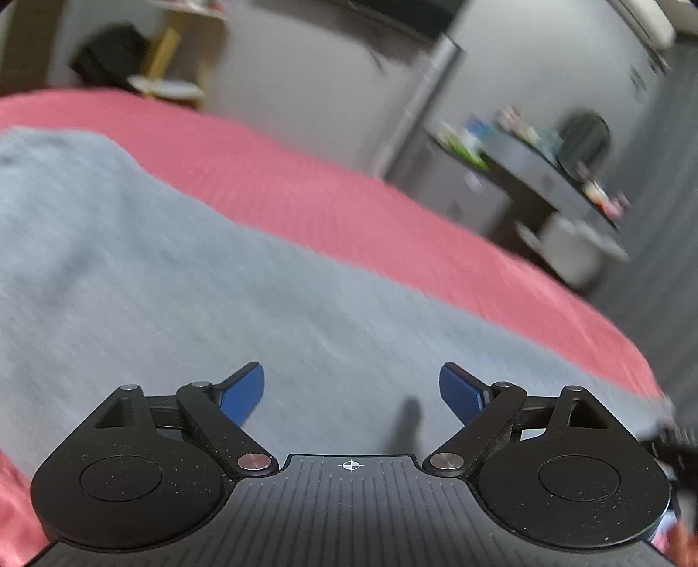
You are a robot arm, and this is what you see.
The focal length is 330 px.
> Depth comparison between the point at (172, 376) and the point at (406, 77): which is farther?
The point at (406, 77)
> Would you say the dresser near (545, 170) lies more than 500 millimetres from where the camera is?
Yes
> how much further back is the point at (402, 363) compared to the point at (289, 365)
(in mm)
37 millimetres
> distance camera the point at (292, 417)
(in mm)
148 millimetres
> How far does the camera sit from the point at (199, 329) (mm)?
160 millimetres
